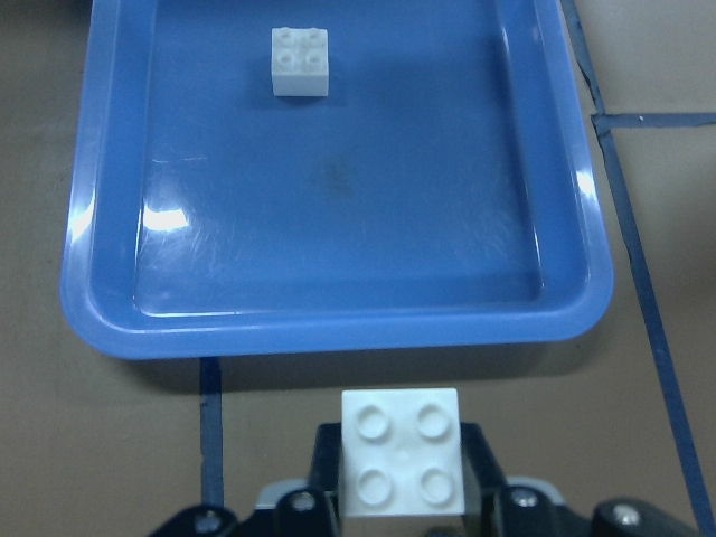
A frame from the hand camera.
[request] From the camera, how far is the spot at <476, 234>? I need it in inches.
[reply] 11.5
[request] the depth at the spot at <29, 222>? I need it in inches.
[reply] 10.8
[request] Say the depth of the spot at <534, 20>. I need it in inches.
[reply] 12.0
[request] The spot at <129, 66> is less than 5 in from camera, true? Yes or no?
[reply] No
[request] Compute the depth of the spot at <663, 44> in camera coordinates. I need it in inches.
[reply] 13.7
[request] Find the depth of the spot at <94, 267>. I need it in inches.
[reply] 9.5
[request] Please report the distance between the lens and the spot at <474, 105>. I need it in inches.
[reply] 12.5
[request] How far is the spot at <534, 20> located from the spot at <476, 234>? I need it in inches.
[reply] 5.3
